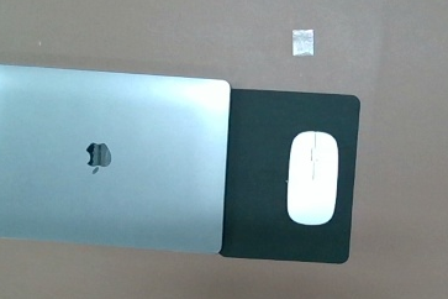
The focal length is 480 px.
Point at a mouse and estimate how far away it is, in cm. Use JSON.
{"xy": [312, 182], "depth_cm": 58.0}
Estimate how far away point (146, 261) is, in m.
0.601
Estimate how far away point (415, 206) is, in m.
0.585
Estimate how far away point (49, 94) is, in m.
0.555
